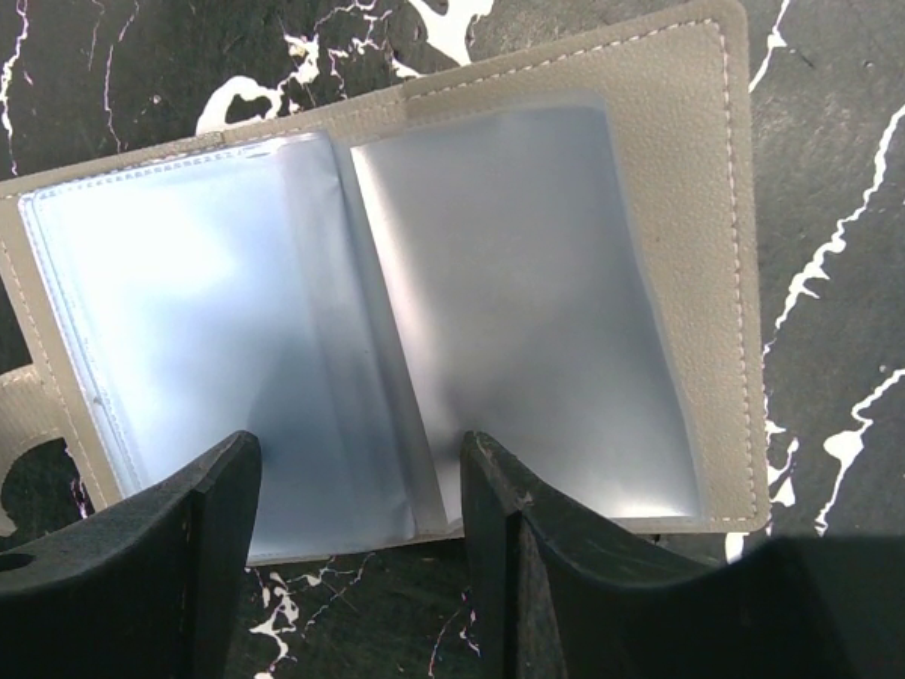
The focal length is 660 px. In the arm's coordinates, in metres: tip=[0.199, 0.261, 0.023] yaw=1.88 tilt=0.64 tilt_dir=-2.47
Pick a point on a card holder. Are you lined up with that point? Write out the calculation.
Card holder: pixel (368, 275)
Where the gripper would land if lowered straight down: (355, 446)
Gap right in the image ≈ 0.004 m
Gap up in the image ≈ 0.039 m
Image right, in the arm's axes = (cos(yaw), sin(yaw)) = (cos(1.88), sin(1.88)) = (-0.304, 0.953)
Image up, in the arm's axes = (-sin(yaw), cos(yaw)) = (-0.953, -0.304)
Move = gap right · image right + gap up · image up = 0.004 · (-0.304, 0.953) + 0.039 · (-0.953, -0.304) = (-0.038, -0.008) m
Goal = tip + move = (0.199, 0.261) + (-0.038, -0.008) = (0.161, 0.253) m
Length of the move = √((-0.038)² + (-0.008)²) = 0.039 m
Lined up (within 0.02 m)? 0.039 ≥ 0.02, so no
